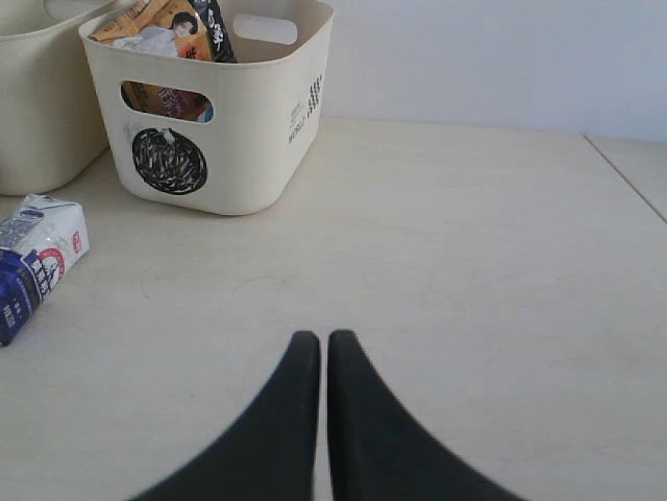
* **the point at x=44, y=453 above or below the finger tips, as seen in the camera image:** below
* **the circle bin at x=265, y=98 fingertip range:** 12in
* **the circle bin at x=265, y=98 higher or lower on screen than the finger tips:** higher
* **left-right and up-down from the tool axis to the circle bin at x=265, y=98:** left: 2in, then up: 1in
